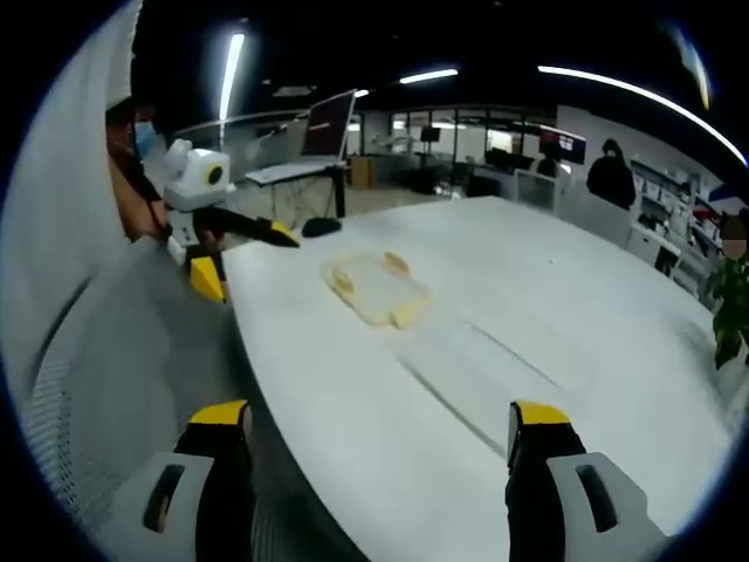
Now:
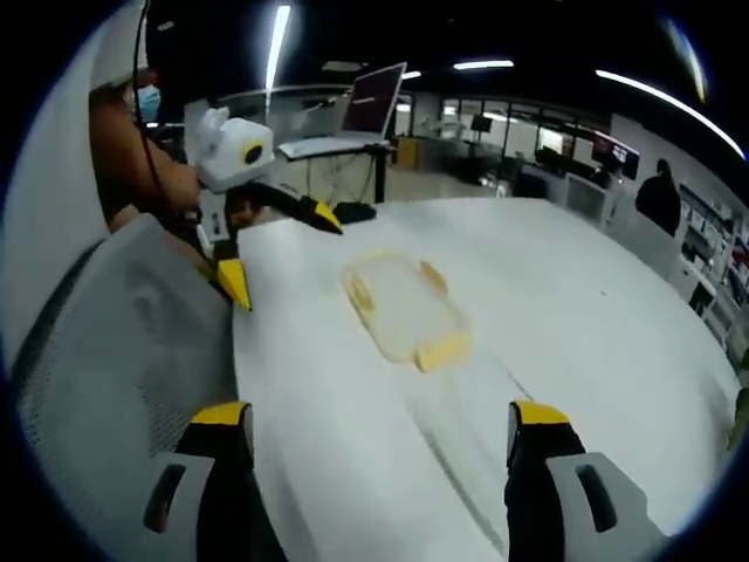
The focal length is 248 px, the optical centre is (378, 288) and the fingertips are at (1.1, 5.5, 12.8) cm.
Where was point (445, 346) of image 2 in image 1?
[414, 310]
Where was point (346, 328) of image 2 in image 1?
[330, 309]
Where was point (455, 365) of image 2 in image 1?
[425, 322]
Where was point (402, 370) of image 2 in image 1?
[381, 331]
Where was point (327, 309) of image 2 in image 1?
[314, 297]
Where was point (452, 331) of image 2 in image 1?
[418, 300]
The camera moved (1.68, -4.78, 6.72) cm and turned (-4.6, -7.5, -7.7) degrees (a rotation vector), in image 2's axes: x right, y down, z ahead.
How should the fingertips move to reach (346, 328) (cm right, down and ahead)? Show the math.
Same point in image 1: (330, 309)
Lens distortion: small
With the camera's turn undone = (330, 309) rotated by (4.6, 7.5, 7.7) degrees = (362, 285)
Disparity in y = 285 - 328 = -43 px
Pixels from centre = 285 - 288 = -3 px
Depth = (focal length * move down - pixels from centre * move ahead) / disparity = (248 * (-4.78) - (-3) * 6.72) / (-43) = (-1185.44 - (-20.16)) / (-43) = -1165.28 / (-43) = 27.1 cm
Right of the camera = (x - centre x) * depth / focal length = (346 - 378) * 27.1 / 248 = -3.5 cm
Down from the camera = (y - centre y) * depth / focal length = (328 - 288) * 27.1 / 248 = 4.4 cm
Offset = (right, down, depth) - fingertips = (-3.5, 4.4, 27.1) - (1.1, 5.5, 12.8) = (-4.6, -1.1, 14.3) cm
Is that point where the fingertips would close? no
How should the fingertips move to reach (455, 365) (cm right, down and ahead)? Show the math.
Same point in image 1: (425, 322)
Lens distortion: too large to triangulate
Estimated depth ≈ 22.8 cm
Right of the camera ≈ 7.6 cm
Down from the camera ≈ 7.7 cm
Offset = (right, down, depth) - fingertips = (7.6, 7.7, 22.8) - (1.1, 5.5, 12.8) = (6.5, 2.2, 10.0) cm
Is that point where the fingertips would close? no
